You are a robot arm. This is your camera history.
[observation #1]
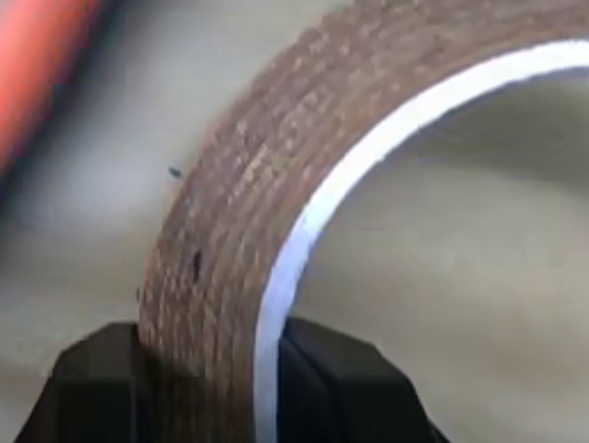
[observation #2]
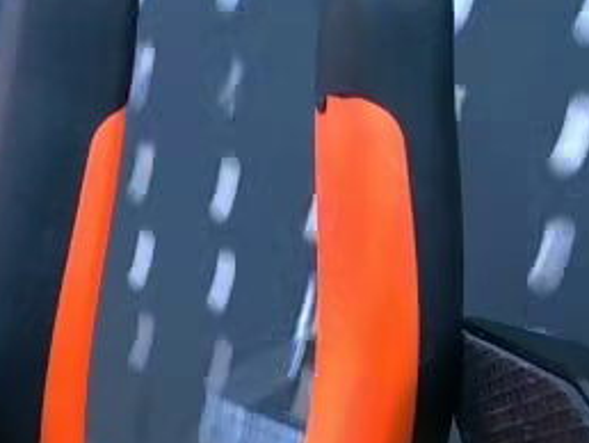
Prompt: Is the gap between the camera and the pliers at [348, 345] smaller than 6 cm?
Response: No.

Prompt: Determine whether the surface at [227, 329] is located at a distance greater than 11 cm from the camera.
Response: Yes.

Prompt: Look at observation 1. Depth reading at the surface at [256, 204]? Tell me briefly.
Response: Depth: 9.4 cm.

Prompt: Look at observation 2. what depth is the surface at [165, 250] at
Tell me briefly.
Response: Its depth is about 17.9 cm.

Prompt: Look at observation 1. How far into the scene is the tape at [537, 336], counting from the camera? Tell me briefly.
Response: Roughly 13.2 cm from the viewpoint.

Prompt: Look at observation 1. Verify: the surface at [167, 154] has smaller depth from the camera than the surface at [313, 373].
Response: No.

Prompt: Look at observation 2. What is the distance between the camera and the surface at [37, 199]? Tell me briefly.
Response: Estimated at 8.2 cm.

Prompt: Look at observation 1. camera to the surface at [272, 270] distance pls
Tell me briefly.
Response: 9.4 cm.

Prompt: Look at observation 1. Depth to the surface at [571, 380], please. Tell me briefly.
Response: 13.3 cm, roughly.

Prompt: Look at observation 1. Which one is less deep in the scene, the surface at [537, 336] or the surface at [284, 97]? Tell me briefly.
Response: The nearer one is the surface at [284, 97].

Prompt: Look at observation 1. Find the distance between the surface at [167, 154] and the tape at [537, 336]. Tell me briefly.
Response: I'd say 5.7 cm.

